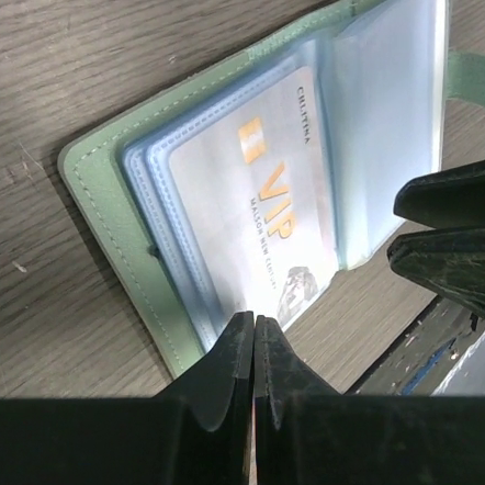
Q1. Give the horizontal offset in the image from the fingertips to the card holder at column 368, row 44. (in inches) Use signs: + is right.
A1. 1.4

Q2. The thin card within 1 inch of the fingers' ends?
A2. No.

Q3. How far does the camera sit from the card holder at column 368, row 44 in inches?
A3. 5.7

